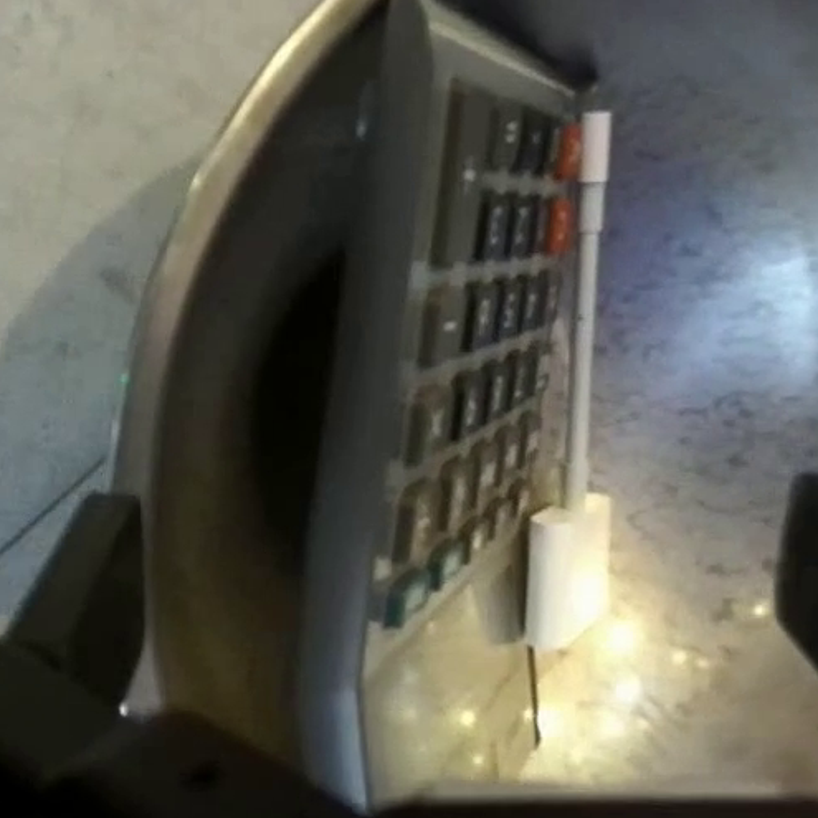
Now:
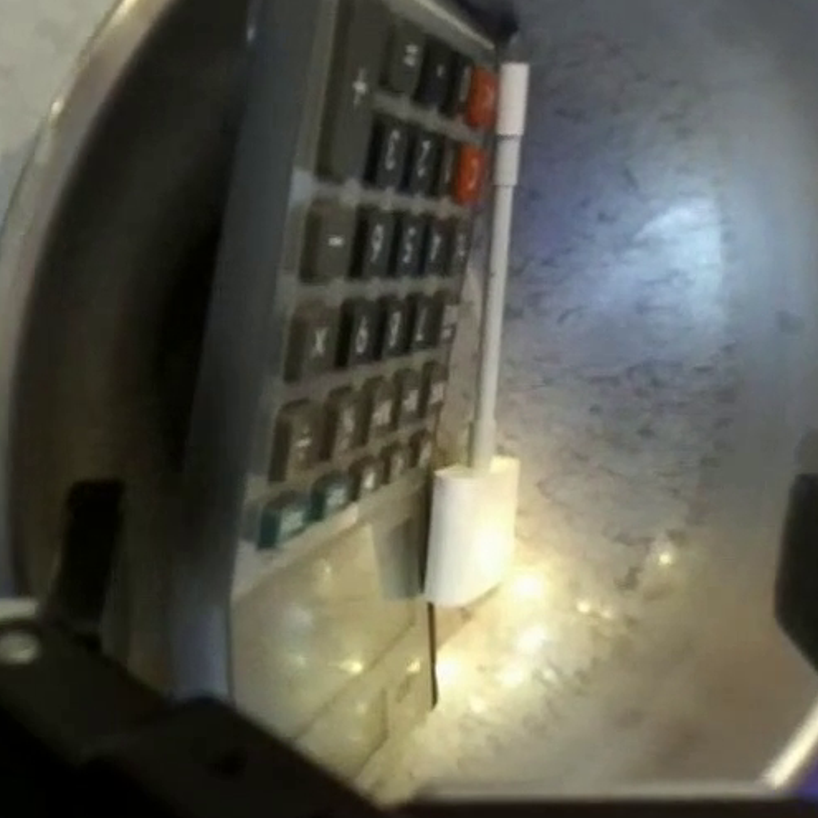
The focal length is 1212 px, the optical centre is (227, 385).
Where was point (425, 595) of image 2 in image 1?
[525, 639]
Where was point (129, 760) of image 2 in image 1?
on the gripper
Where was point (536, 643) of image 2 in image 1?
[633, 677]
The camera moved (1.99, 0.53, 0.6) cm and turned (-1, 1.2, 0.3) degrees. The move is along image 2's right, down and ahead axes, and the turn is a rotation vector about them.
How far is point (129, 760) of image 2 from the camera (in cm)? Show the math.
Match in image 1: it moves with the camera, so can't triangulate
Depth by eye ≈ 9.1 cm
